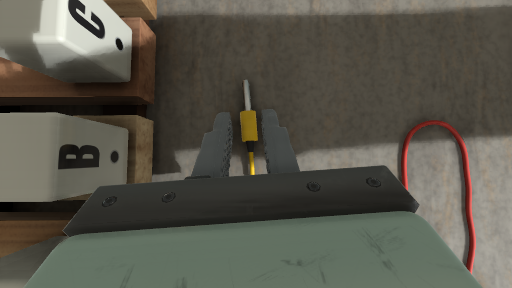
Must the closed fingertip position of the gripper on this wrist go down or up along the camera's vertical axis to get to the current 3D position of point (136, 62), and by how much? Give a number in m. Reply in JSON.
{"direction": "up", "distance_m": 0.044}

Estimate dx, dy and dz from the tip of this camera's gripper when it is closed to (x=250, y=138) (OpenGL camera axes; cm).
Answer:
(0.3, -1.3, -1.4)

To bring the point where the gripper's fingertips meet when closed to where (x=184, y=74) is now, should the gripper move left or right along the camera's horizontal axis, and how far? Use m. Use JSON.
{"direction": "left", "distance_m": 0.060}

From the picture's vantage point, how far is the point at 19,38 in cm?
9.9

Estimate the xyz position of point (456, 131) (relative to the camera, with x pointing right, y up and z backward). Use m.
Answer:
(0.180, 0.011, -0.186)

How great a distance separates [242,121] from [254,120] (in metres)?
0.011

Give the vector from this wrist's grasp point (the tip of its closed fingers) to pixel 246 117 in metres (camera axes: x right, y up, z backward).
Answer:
(-0.001, 0.006, -0.015)

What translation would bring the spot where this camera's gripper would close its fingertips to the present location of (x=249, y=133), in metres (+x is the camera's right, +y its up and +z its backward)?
(0.002, -0.008, -0.014)

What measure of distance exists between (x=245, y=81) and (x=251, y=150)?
0.203ft

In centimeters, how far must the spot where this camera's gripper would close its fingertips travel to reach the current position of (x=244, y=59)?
7.1

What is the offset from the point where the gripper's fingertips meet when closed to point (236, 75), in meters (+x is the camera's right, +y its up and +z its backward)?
(-0.011, 0.047, -0.032)

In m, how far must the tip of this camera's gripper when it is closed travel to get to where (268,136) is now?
0.043

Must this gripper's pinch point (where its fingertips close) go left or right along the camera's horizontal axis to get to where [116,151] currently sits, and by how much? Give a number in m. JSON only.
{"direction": "left", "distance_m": 0.085}

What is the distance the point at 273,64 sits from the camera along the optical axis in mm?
195

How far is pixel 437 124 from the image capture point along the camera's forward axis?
188 mm

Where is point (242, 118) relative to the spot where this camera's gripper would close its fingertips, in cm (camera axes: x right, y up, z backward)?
(-0.5, 0.5, -1.7)

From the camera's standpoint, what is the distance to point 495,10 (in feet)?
0.646

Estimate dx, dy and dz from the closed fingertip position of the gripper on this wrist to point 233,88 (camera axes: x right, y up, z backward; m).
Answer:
(-0.014, 0.035, -0.031)

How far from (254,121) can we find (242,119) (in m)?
0.011

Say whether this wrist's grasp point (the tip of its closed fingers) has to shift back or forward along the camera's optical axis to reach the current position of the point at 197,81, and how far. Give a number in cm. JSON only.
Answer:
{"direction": "forward", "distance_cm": 3.2}
